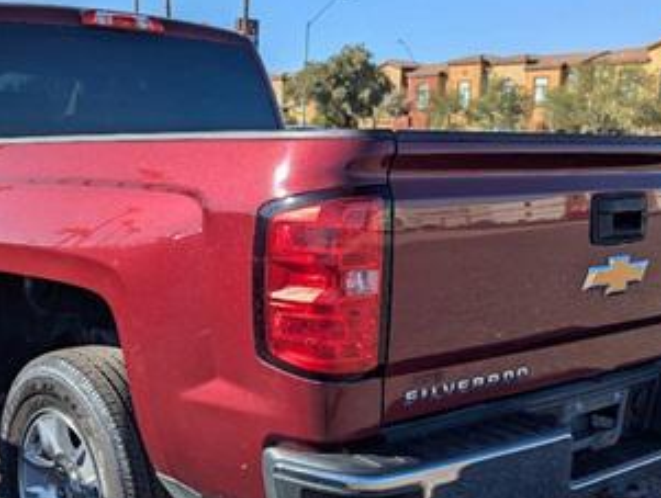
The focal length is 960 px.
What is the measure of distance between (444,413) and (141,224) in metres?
0.94

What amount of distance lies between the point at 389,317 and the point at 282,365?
28 centimetres

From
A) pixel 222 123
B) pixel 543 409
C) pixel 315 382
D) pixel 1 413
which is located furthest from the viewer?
pixel 222 123

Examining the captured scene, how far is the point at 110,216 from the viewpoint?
2671 millimetres

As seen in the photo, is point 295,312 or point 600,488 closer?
point 295,312

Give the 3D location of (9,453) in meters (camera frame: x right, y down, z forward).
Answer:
(-1.10, 0.70, 3.19)

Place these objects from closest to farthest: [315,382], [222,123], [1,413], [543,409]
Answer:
[315,382] → [543,409] → [1,413] → [222,123]

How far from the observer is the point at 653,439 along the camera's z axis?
3068mm

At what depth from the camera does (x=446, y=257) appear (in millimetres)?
2369

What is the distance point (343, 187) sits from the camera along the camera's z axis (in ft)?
7.17

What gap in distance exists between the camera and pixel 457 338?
244 cm

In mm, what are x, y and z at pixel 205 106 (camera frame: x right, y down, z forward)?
(-582, -655, 4484)

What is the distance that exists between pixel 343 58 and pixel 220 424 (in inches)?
2679

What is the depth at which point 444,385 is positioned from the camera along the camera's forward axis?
2.44m

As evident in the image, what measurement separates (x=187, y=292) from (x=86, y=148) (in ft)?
2.22

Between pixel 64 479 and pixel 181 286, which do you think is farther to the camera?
pixel 64 479

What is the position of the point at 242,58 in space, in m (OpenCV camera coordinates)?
(-0.44, -0.93, 4.80)

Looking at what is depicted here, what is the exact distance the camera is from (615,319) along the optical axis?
2918 millimetres

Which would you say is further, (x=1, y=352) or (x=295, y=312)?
(x=1, y=352)

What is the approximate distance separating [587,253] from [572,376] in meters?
0.36

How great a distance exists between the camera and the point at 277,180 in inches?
88.6

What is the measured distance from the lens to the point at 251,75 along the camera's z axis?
4762mm

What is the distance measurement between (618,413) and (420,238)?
43.1 inches
